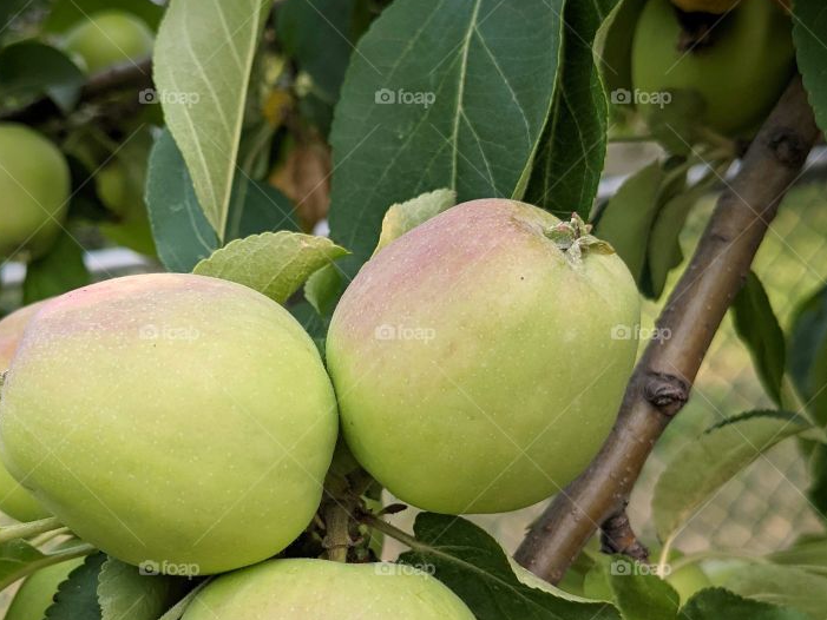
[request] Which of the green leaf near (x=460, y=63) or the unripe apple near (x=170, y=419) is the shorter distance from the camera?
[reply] the unripe apple
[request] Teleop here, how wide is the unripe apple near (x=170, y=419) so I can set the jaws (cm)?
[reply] 6.0 centimetres
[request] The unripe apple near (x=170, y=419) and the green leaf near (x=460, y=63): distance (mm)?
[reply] 119 millimetres
